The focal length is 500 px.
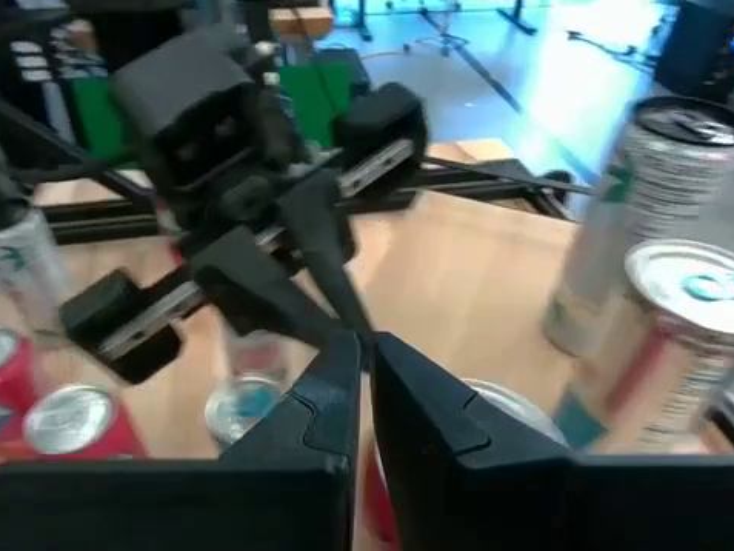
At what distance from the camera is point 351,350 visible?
3.69 inches

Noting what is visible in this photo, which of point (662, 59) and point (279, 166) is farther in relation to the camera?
point (662, 59)

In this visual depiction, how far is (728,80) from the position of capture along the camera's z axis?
305.0 centimetres

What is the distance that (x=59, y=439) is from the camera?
11.79 inches

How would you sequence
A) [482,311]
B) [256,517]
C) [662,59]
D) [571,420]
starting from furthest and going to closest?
1. [662,59]
2. [482,311]
3. [571,420]
4. [256,517]

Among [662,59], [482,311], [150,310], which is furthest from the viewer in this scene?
[662,59]

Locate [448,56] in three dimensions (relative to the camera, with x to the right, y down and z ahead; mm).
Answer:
(602, -1636, 3765)

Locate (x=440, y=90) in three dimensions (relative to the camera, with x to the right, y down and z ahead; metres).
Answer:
(0.470, -1.196, 3.258)

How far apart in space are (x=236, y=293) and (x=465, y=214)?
12.00 inches

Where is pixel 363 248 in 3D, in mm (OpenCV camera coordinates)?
(-5, -35, 653)

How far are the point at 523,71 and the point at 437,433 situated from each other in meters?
3.902

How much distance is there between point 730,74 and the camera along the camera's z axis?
9.930 ft

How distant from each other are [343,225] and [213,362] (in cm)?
33.0

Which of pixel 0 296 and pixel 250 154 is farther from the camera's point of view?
pixel 0 296

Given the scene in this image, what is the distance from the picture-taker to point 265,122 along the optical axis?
0.210m

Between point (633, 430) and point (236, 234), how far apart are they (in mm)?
185

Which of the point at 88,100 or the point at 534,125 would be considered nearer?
the point at 88,100

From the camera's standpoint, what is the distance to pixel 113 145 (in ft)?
4.928

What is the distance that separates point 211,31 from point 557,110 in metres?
3.230

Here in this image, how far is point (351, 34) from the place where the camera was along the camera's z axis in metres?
4.025

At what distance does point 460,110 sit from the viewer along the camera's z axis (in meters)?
3.039

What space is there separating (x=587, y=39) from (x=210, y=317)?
422.1 cm

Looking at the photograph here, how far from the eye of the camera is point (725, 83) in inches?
120.58
